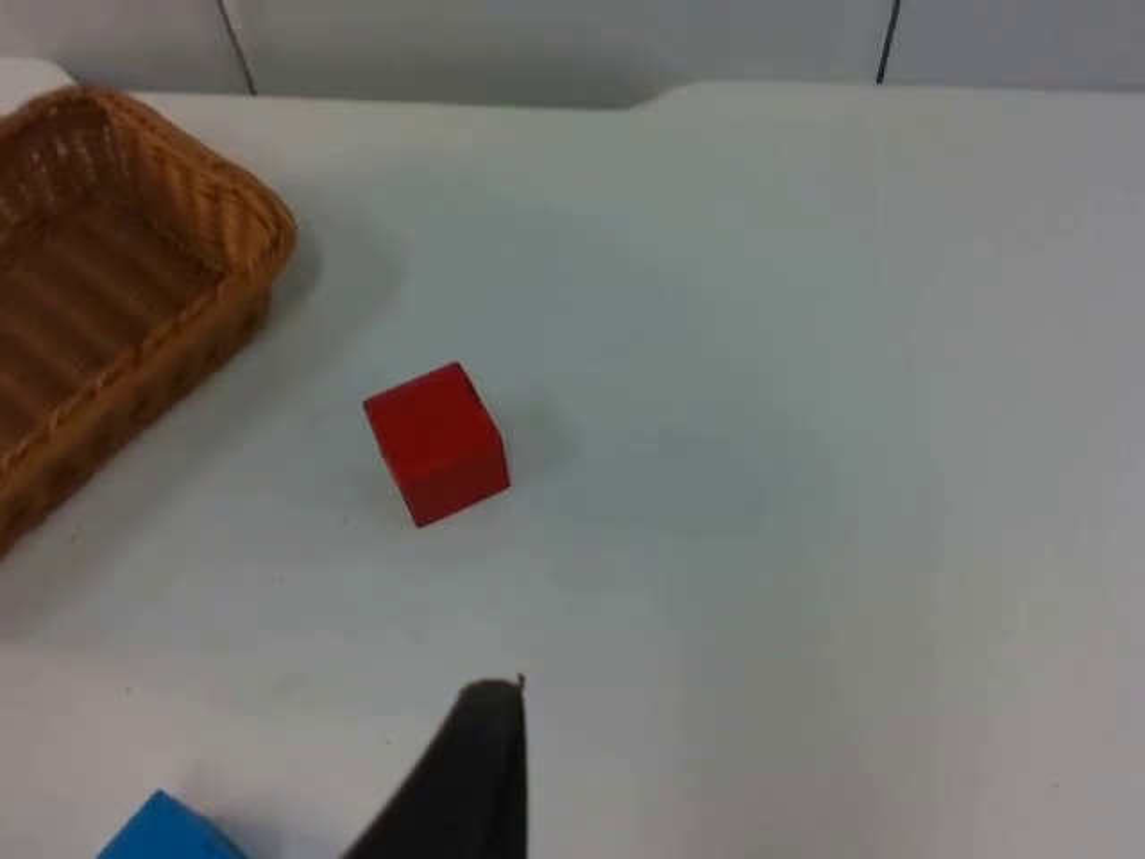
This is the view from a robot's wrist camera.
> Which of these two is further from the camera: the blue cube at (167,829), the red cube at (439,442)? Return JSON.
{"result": "red cube"}
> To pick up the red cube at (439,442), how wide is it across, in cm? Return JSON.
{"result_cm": 5.1}
